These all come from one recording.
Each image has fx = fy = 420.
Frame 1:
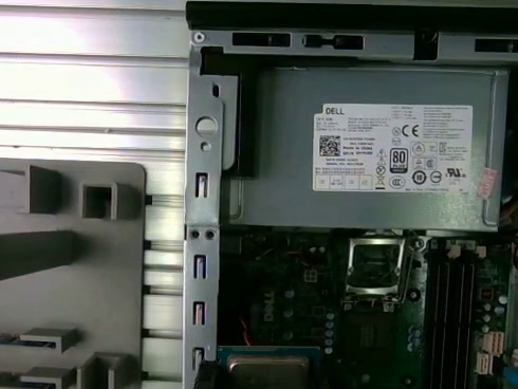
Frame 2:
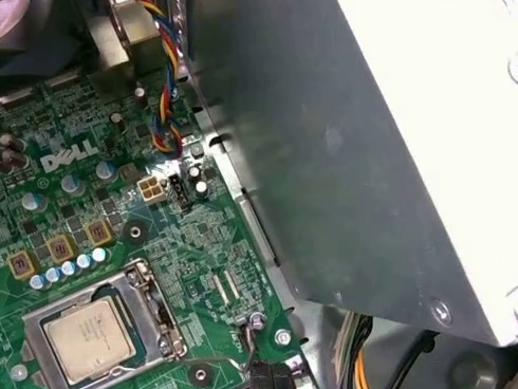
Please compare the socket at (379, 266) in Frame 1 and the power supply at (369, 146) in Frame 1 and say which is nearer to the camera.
It looks like the power supply is nearer.
